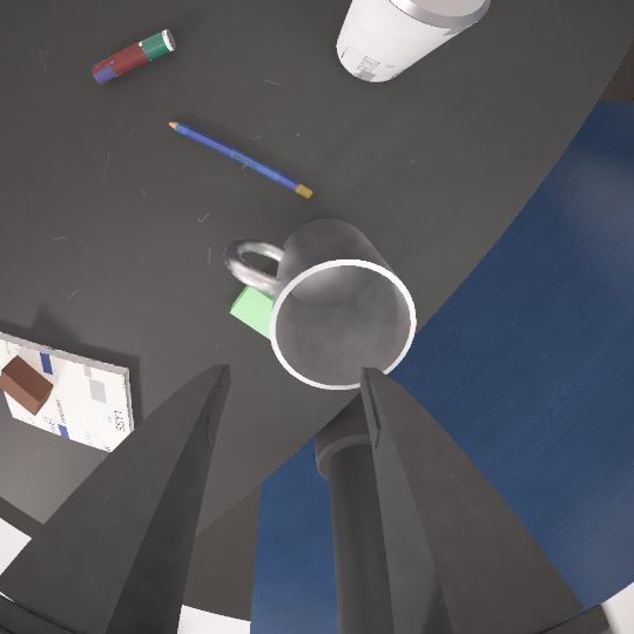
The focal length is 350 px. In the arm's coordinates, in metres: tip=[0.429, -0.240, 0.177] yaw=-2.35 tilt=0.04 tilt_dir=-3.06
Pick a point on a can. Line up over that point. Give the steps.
Can: pixel (399, 33)
Going straight down, the gripper lands at: (295, 245)
Error right in the image ≈ 0.045 m
Error up in the image ≈ 0.131 m
Image right, in the arm's axes = (cos(yaw), sin(yaw)) = (cos(-2.35), sin(-2.35)) = (-0.703, -0.711)
Image up, in the arm's axes = (-sin(yaw), cos(yaw)) = (0.711, -0.703)
Move = error right × image right + error up × image up = 0.045 × (-0.703, -0.711) + 0.131 × (0.711, -0.703) = (0.062, -0.124) m
New position = tip + move = (0.429, -0.240) + (0.062, -0.124) = (0.491, -0.364) m
Distance to move = √(0.062² + (-0.124)²) = 0.139 m
Lined up before the move (within 0.02 m)? 0.139 ≥ 0.02, so no
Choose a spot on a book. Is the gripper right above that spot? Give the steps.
Book: pixel (75, 393)
Going straight down, the gripper lands at: (295, 245)
Error right in the image ≈ -0.243 m
Error up in the image ≈ -0.154 m
Image right, in the arm's axes = (cos(yaw), sin(yaw)) = (cos(-2.35), sin(-2.35)) = (-0.703, -0.711)
Image up, in the arm's axes = (-sin(yaw), cos(yaw)) = (0.711, -0.703)
Move = error right × image right + error up × image up = -0.243 × (-0.703, -0.711) + (-0.154) × (0.711, -0.703) = (0.061, 0.281) m
New position = tip + move = (0.429, -0.240) + (0.061, 0.281) = (0.490, 0.041) m
Distance to move = √(0.061² + 0.281²) = 0.288 m
Lined up (within 0.02 m)? 0.288 ≥ 0.02, so no
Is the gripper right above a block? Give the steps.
Block: pixel (254, 309)
Going straight down, the gripper lands at: (295, 245)
Error right in the image ≈ -0.033 m
Error up in the image ≈ -0.048 m
Image right, in the arm's axes = (cos(yaw), sin(yaw)) = (cos(-2.35), sin(-2.35)) = (-0.703, -0.711)
Image up, in the arm's axes = (-sin(yaw), cos(yaw)) = (0.711, -0.703)
Move = error right × image right + error up × image up = -0.033 × (-0.703, -0.711) + (-0.048) × (0.711, -0.703) = (-0.011, 0.057) m
New position = tip + move = (0.429, -0.240) + (-0.011, 0.057) = (0.418, -0.183) m
Distance to move = √((-0.011)² + 0.057²) = 0.058 m
Lined up (within 0.02 m)? 0.058 ≥ 0.02, so no
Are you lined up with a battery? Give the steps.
Battery: pixel (134, 56)
Going straight down, the gripper lands at: (295, 245)
Error right in the image ≈ -0.119 m
Error up in the image ≈ 0.156 m
Image right, in the arm's axes = (cos(yaw), sin(yaw)) = (cos(-2.35), sin(-2.35)) = (-0.703, -0.711)
Image up, in the arm's axes = (-sin(yaw), cos(yaw)) = (0.711, -0.703)
Move = error right × image right + error up × image up = -0.119 × (-0.703, -0.711) + 0.156 × (0.711, -0.703) = (0.195, -0.025) m
New position = tip + move = (0.429, -0.240) + (0.195, -0.025) = (0.624, -0.265) m
Distance to move = √(0.195² + (-0.025)²) = 0.197 m
Lined up (within 0.02 m)? 0.197 ≥ 0.02, so no
